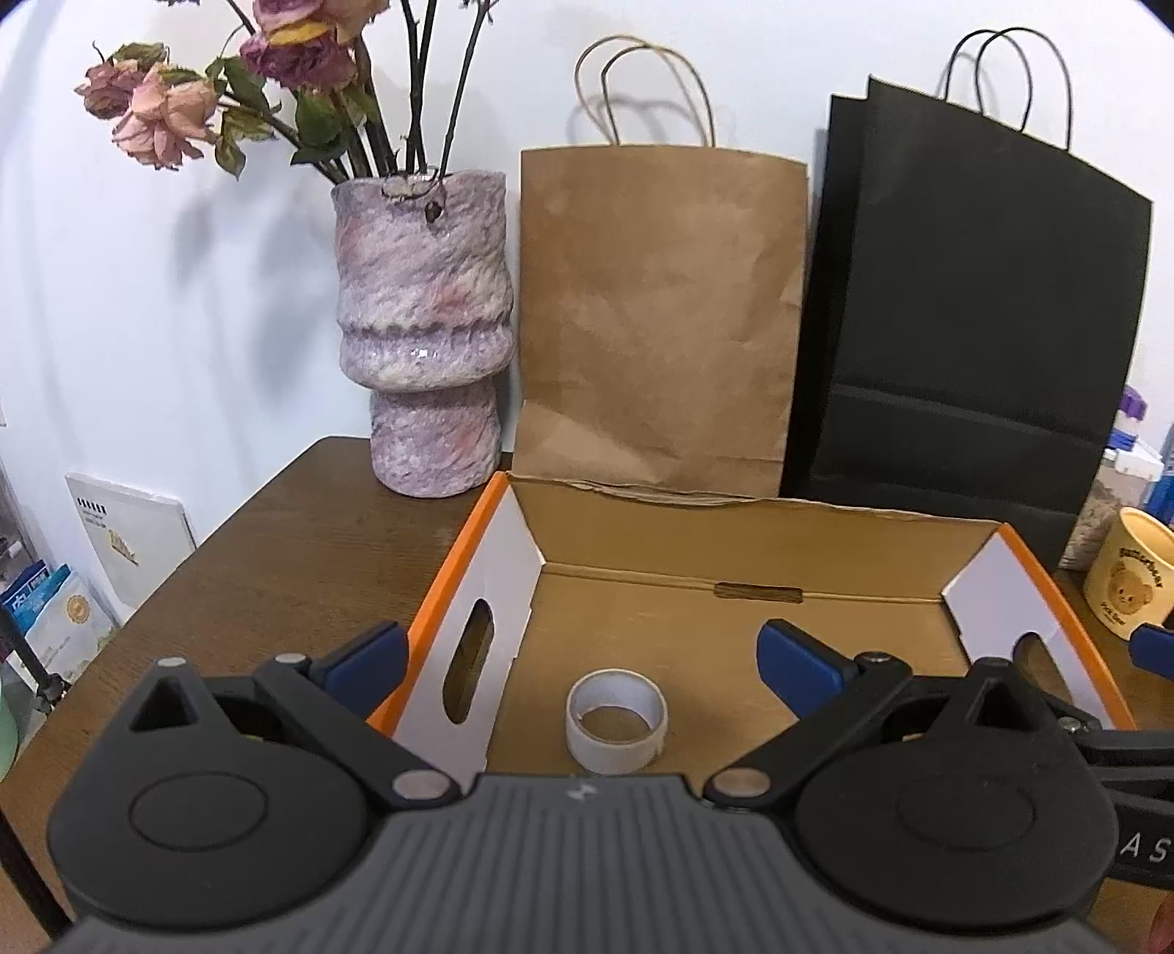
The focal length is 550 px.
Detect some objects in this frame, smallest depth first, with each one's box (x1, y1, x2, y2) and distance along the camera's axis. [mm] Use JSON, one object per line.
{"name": "white tape roll", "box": [566, 669, 668, 775], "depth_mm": 246}
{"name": "black paper bag", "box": [782, 79, 1151, 569], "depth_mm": 268}
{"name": "marbled ceramic vase", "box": [332, 171, 515, 498], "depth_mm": 326}
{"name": "cardboard box", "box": [371, 473, 1134, 789], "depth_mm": 334}
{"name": "brown paper bag", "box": [514, 41, 807, 496], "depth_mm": 353}

